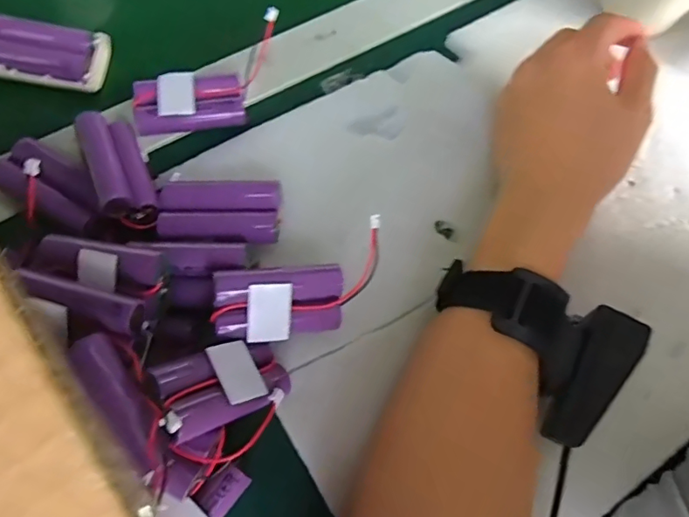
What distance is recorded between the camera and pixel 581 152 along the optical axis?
28.4 cm

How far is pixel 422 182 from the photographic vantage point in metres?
0.326

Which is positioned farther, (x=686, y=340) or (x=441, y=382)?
(x=686, y=340)

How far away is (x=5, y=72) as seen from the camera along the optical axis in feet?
1.018

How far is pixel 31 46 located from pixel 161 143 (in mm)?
103

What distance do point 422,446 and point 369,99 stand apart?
21.2cm

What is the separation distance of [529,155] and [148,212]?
0.692ft

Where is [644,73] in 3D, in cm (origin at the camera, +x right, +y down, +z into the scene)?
(16.0, -9.9, 29.5)

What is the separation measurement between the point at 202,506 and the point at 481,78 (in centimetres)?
30.8

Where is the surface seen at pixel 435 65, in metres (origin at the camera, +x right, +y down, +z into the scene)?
(0.060, -0.129, 0.358)

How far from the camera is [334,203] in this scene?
0.310 meters

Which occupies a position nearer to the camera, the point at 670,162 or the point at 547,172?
the point at 547,172

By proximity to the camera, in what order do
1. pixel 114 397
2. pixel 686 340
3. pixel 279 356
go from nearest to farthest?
pixel 114 397
pixel 279 356
pixel 686 340

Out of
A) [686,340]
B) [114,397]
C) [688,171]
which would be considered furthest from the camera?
[688,171]

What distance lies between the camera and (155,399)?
0.712 ft

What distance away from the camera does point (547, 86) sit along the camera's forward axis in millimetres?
280

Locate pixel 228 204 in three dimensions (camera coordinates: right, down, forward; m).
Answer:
(-0.065, -0.030, 0.286)

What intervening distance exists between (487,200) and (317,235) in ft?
0.351

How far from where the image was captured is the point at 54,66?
1.034ft

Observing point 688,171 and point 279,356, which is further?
point 688,171

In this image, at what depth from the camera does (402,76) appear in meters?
0.352

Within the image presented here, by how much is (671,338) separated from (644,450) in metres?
0.066

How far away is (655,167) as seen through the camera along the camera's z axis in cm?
34.9
